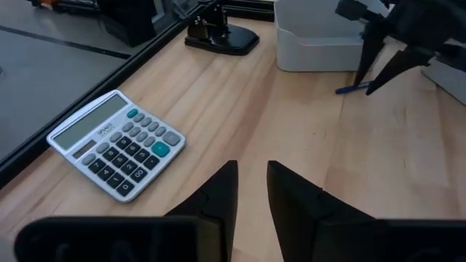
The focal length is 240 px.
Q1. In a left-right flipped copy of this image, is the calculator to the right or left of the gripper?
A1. right

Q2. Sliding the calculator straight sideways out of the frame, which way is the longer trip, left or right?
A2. right

